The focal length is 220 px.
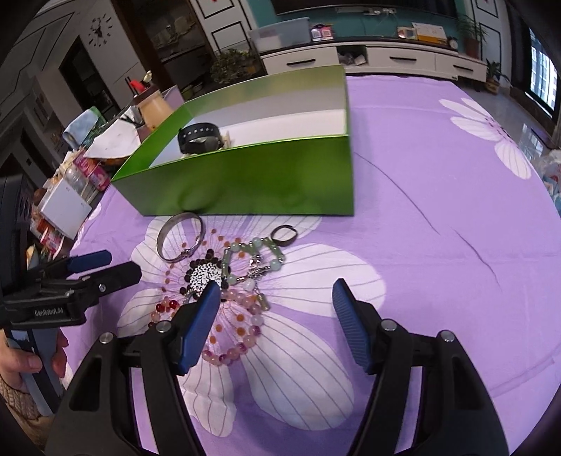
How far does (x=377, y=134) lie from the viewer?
22.3cm

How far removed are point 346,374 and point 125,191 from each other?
29.0 cm

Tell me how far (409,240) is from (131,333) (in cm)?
26.1

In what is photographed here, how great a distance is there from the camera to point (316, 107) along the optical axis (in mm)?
281

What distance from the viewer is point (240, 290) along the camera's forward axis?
0.157m

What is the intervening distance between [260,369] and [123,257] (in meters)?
0.223

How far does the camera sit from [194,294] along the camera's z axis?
0.550ft

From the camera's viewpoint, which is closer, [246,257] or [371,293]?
[371,293]

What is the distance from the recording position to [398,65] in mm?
1130

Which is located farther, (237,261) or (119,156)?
(119,156)

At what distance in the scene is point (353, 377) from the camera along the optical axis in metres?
0.100

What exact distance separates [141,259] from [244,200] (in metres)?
0.146

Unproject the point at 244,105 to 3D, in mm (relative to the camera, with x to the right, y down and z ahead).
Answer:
(-52, -197, 303)

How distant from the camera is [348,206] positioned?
159 mm

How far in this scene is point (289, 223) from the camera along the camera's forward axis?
18.2cm

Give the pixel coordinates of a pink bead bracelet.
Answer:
(245, 337)

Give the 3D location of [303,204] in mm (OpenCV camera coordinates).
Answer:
(21, -19, 169)

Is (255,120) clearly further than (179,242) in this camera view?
Yes

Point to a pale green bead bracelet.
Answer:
[242, 249]
